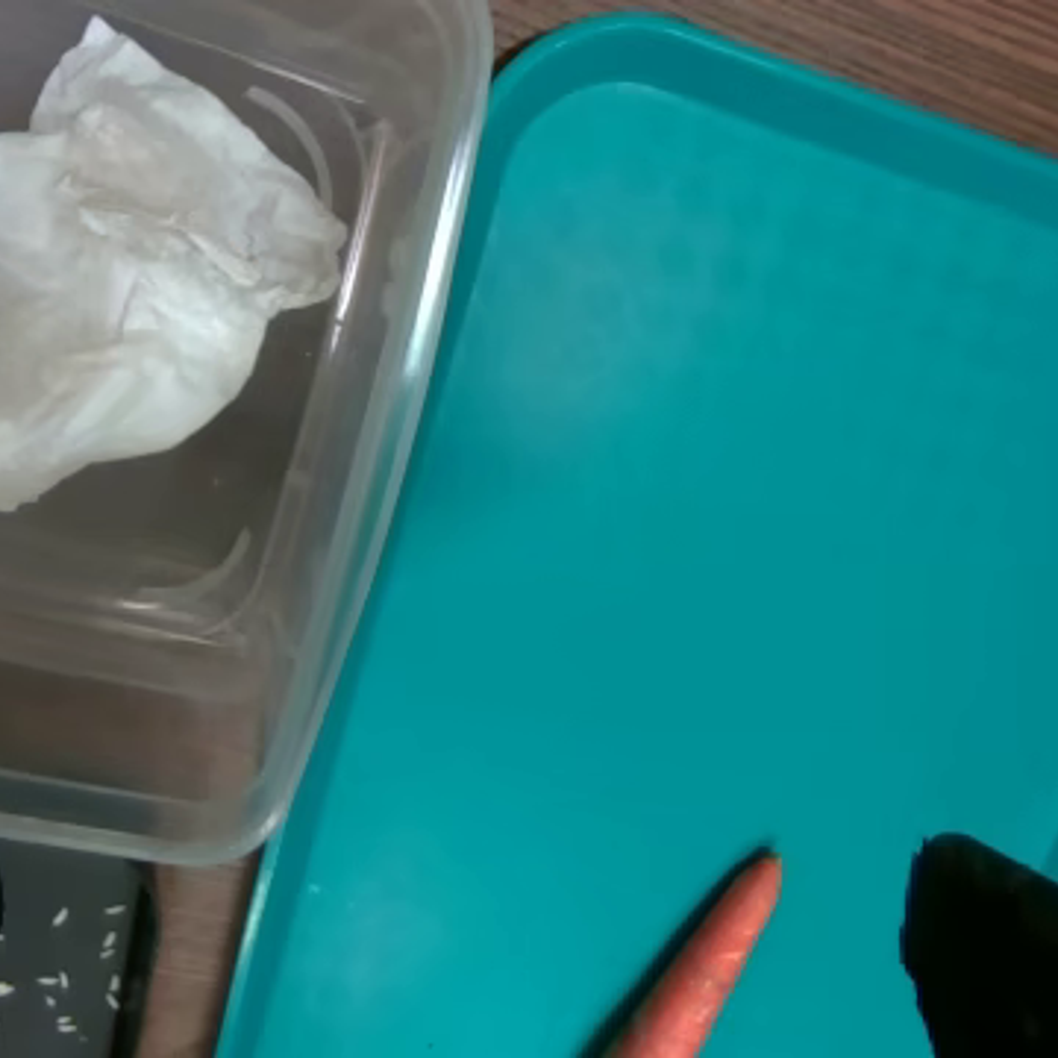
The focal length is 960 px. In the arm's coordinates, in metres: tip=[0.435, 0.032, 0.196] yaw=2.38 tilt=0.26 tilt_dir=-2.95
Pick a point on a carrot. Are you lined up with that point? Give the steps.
Carrot: at (703, 971)
Where the gripper would land: (377, 585)
Gap right in the picture ≈ 0.115 m
Gap up in the picture ≈ -0.170 m
Picture right, in the arm's axes = (cos(yaw), sin(yaw)) = (cos(2.38), sin(2.38)) = (-0.724, 0.690)
Picture up, in the arm's axes = (-sin(yaw), cos(yaw)) = (-0.690, -0.724)
Move = gap right × picture right + gap up × picture up = 0.115 × (-0.724, 0.690) + (-0.170) × (-0.690, -0.724) = (0.034, 0.202) m
New position = tip + move = (0.435, 0.032) + (0.034, 0.202) = (0.469, 0.234) m
Distance to move = √(0.034² + 0.202²) = 0.205 m
Lined up (within 0.02 m)? 0.205 ≥ 0.02, so no
